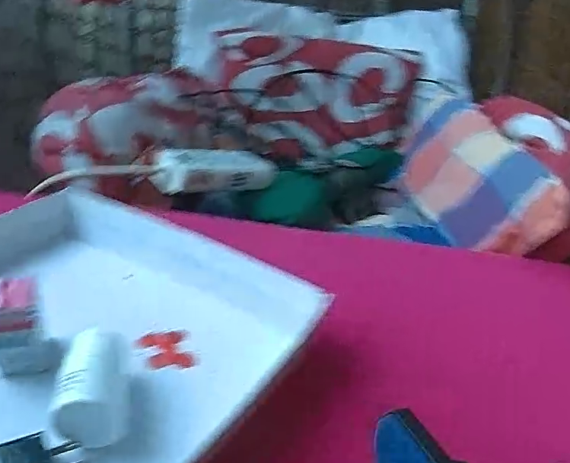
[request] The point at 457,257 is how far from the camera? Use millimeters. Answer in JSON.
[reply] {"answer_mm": 430}
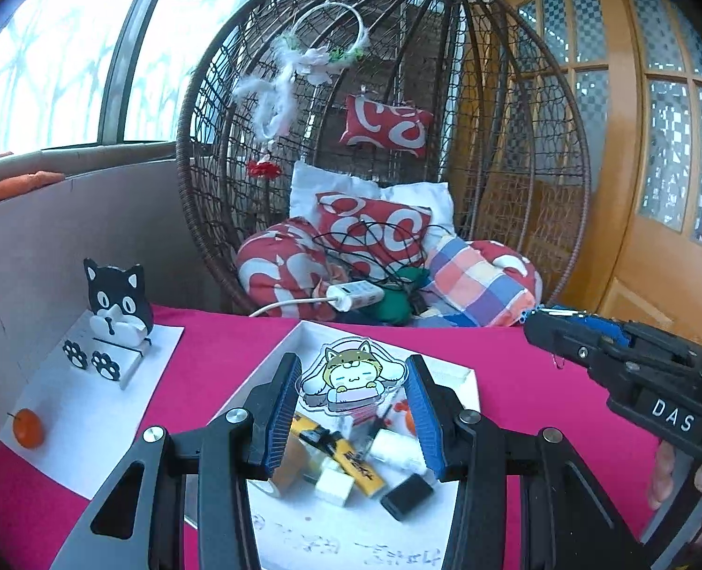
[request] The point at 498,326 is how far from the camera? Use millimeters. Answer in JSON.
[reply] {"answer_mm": 566}
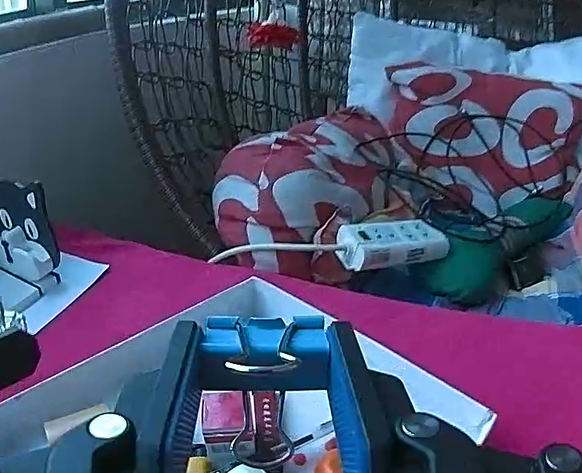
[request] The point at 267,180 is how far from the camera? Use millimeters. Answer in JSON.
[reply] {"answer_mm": 548}
